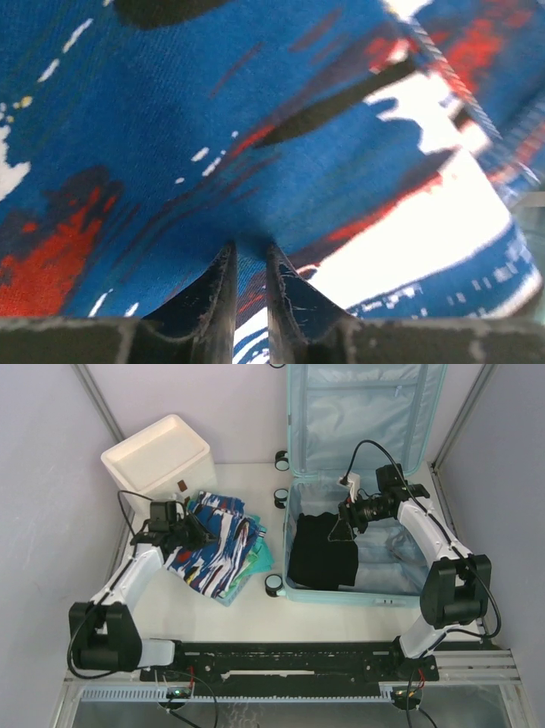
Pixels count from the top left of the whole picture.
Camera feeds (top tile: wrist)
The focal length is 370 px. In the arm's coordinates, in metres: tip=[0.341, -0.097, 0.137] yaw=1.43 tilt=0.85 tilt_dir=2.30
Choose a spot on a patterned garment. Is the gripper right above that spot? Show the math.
Patterned garment: pixel (147, 128)
Going straight down, the gripper lands at: (250, 251)
Gap right in the image ≈ -0.044 m
Gap up in the image ≈ 0.050 m
Image right, in the arm's axes = (cos(yaw), sin(yaw)) = (cos(1.43), sin(1.43)) = (0.140, 0.990)
Image up, in the arm's axes = (-sin(yaw), cos(yaw)) = (-0.990, 0.140)
Move = gap right × image right + gap up × image up = -0.044 × (0.140, 0.990) + 0.050 × (-0.990, 0.140) = (-0.056, -0.037) m
Target = tip + move = (0.341, -0.097) + (-0.056, -0.037) = (0.285, -0.134) m
Length of the move = √((-0.056)² + (-0.037)²) = 0.067 m
Lined up (within 0.02 m)? 0.067 ≥ 0.02, so no
